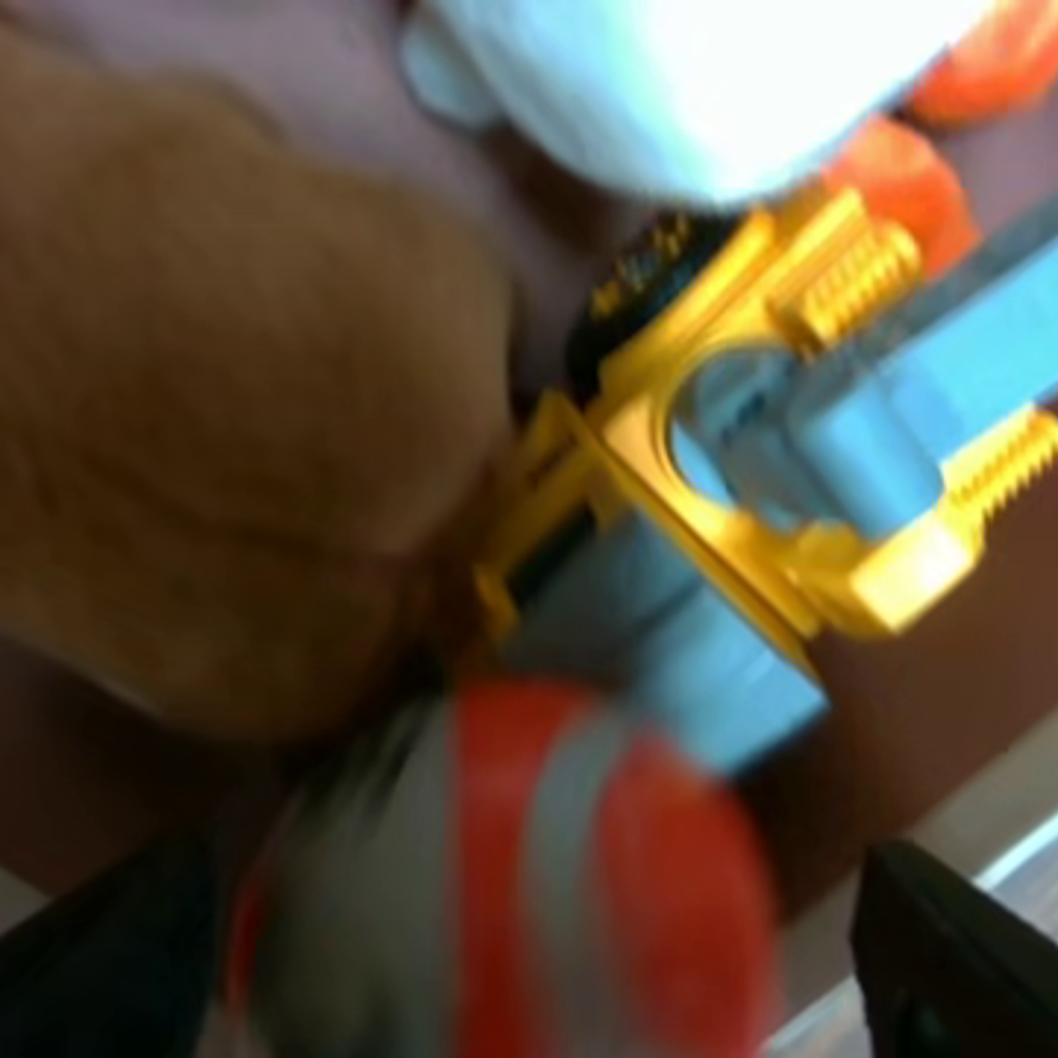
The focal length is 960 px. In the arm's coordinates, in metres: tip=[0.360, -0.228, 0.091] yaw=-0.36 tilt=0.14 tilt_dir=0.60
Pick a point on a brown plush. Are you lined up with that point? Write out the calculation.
Brown plush: pixel (63, 351)
Where the gripper would land: (534, 869)
Offset right in the picture ≈ -0.045 m
Offset up in the picture ≈ 0.049 m
Picture right, in the arm's axes = (cos(yaw), sin(yaw)) = (cos(-0.36), sin(-0.36)) = (0.936, -0.352)
Picture up, in the arm's axes = (-sin(yaw), cos(yaw)) = (0.352, 0.936)
Move = offset right · picture right + offset up · picture up = -0.045 · (0.936, -0.352) + 0.049 · (0.352, 0.936) = (-0.025, 0.062) m
Goal = tip + move = (0.360, -0.228) + (-0.025, 0.062) = (0.335, -0.166) m
Length of the move = √((-0.025)² + 0.062²) = 0.067 m
Lined up (within 0.02 m)? 0.067 ≥ 0.02, so no
